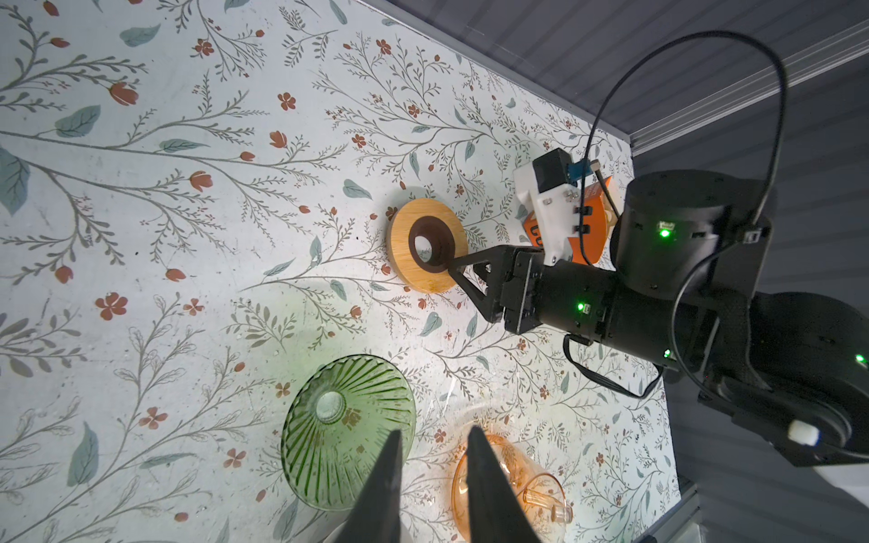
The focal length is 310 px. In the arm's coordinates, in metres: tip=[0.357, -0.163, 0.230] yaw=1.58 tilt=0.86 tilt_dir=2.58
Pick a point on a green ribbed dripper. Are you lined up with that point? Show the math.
Green ribbed dripper: pixel (354, 402)
Spot straight below the gripper: (303, 382)
Gap right in the picture ≈ 0.045 m
Gap up in the picture ≈ -0.018 m
Picture right, in the arm's axes = (cos(yaw), sin(yaw)) = (cos(1.58), sin(1.58)) = (-0.009, 1.000)
Picture up, in the arm's axes = (-sin(yaw), cos(yaw)) = (-1.000, -0.009)
Move = gap right · picture right + gap up · picture up = 0.045 · (-0.009, 1.000) + (-0.018) · (-1.000, -0.009) = (0.018, 0.045) m
New position = tip + move = (0.357, -0.163) + (0.018, 0.045) = (0.375, -0.118) m
Distance to move = √(0.018² + 0.045²) = 0.048 m
Lined up (within 0.02 m)? 0.048 ≥ 0.02, so no
